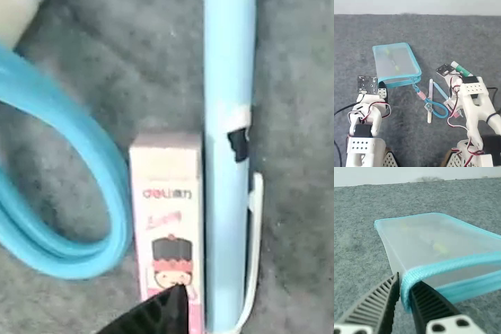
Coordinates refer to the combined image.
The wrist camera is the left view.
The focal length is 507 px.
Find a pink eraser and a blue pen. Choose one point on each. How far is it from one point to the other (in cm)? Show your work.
Pink eraser: pixel (166, 211), depth: about 12.2 cm
Blue pen: pixel (230, 87), depth: about 11.6 cm
Difference across the image: about 3.2 cm
Depth difference = 12.2 - 11.6 = 0.6 cm
Total distance = sqrt(difference across the image^2 + depth difference^2) = sqrt(3.2^2 + 0.6^2) = 3.3 cm
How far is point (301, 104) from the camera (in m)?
0.125
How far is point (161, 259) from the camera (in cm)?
12.8
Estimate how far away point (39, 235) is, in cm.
13.8
